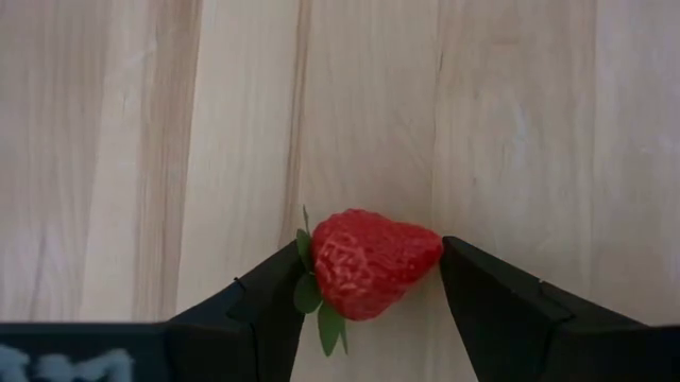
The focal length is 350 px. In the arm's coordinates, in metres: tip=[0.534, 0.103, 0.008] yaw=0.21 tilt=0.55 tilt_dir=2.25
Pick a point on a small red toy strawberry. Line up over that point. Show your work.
Small red toy strawberry: pixel (366, 263)
Going straight down, the gripper lands at: (374, 251)
Offset right in the image ~ 0.002 m
Offset up in the image ~ -0.002 m
Image right, in the arm's axes = (cos(yaw), sin(yaw)) = (cos(0.21), sin(0.21)) = (0.978, 0.208)
Image up, in the arm's axes = (-sin(yaw), cos(yaw)) = (-0.208, 0.978)
Move = offset right * image right + offset up * image up = 0.002 * (0.978, 0.208) + (-0.002) * (-0.208, 0.978) = (0.002, -0.002) m
New position = tip + move = (0.534, 0.103) + (0.002, -0.002) = (0.536, 0.101) m
Distance to move = sqrt(0.002**2 + (-0.002)**2) = 0.003 m
Lined up before the move (within 0.02 m)? 0.003 < 0.02, so yes
